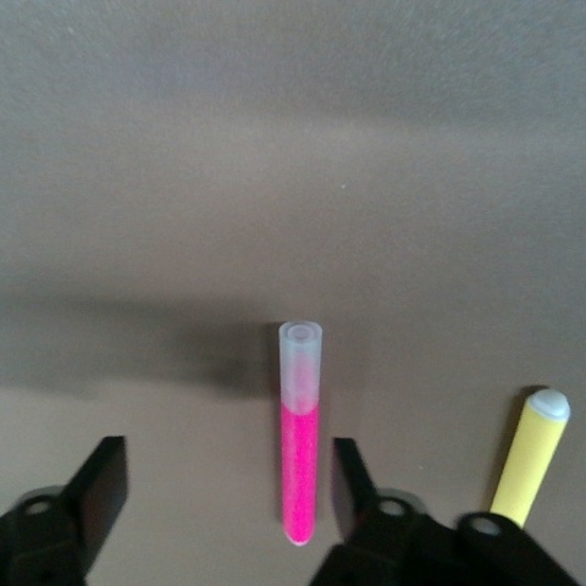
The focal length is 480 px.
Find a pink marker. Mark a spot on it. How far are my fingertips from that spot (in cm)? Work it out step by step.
Where the fingertips would meet: at (227, 477), depth: about 16.4 cm
Pink marker: at (298, 336), depth: about 17.5 cm
Ahead = object depth - fingertip depth = 17.5 - 16.4 = 1.1 cm
Right of the fingertips: about 2.6 cm
Down from the fingertips: about -4.8 cm
Straight-line distance = sqrt(ahead^2 + right^2 + down^2) = sqrt(1.1^2 + 2.6^2 + (-4.8)^2) = 5.6 cm
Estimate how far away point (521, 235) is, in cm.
15.6
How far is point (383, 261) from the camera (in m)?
0.16
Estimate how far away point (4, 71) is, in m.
0.13
